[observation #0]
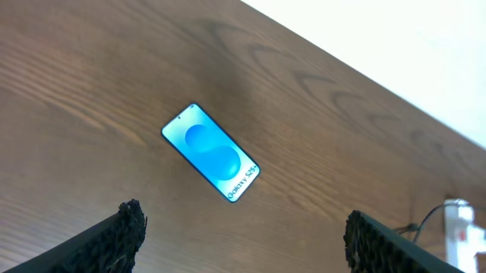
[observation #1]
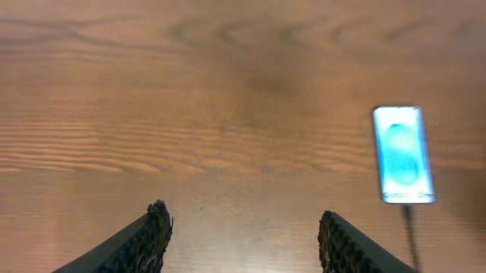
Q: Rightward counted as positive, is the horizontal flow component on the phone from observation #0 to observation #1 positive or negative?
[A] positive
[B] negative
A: A
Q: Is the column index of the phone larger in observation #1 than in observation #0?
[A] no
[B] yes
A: B
